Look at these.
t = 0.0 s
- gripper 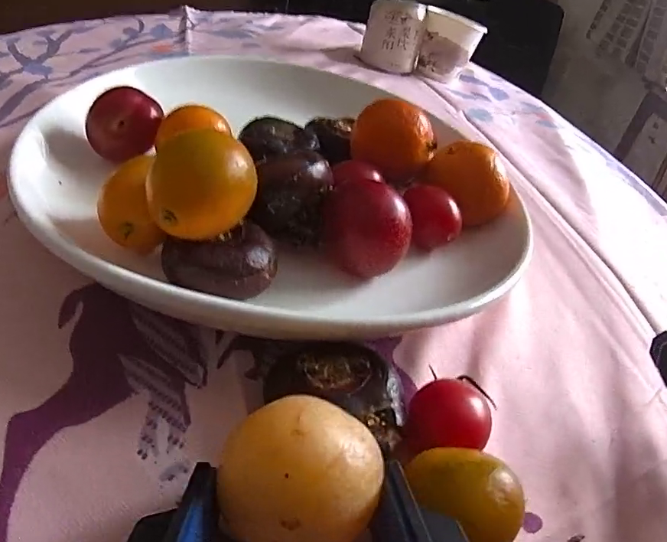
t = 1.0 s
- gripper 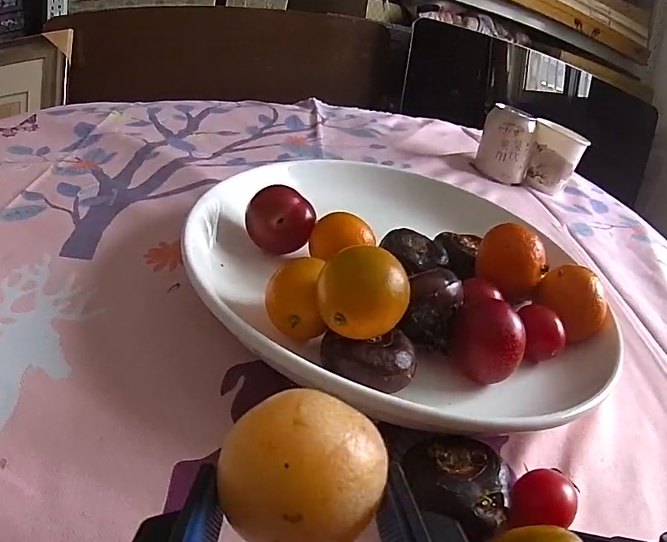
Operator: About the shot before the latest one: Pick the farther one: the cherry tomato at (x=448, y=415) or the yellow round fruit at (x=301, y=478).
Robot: The cherry tomato.
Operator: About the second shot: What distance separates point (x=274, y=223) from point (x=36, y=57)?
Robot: Around 1092 mm.
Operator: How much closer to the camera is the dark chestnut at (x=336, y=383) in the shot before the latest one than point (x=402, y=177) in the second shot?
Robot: 233 mm.
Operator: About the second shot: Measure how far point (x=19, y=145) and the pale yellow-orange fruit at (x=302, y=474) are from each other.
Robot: Around 518 mm.
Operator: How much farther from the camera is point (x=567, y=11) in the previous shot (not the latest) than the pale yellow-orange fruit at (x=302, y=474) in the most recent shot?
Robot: 1272 mm.
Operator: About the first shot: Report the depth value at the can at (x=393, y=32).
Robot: Around 479 mm.
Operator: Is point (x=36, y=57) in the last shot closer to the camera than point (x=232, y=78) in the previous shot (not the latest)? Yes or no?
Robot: No.
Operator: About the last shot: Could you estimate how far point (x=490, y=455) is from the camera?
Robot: Around 164 mm.
